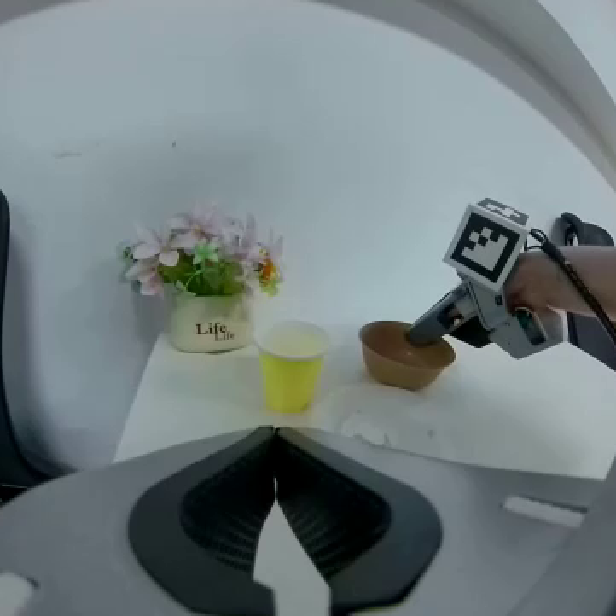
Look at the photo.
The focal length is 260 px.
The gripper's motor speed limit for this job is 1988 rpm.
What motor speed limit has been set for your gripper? The gripper's motor speed limit is 1988 rpm.
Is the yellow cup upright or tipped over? Upright
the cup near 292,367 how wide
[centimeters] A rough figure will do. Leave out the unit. 6
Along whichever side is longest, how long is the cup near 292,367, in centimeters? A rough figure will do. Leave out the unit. 9
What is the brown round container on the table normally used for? Holding food
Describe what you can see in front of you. A white table against a pale wall holds a pot of pink and white flowers, a yellow cup and a brown bowl, with a hand-held gripper carrying a black-and-white marker cube reaching into the bowl from the right.
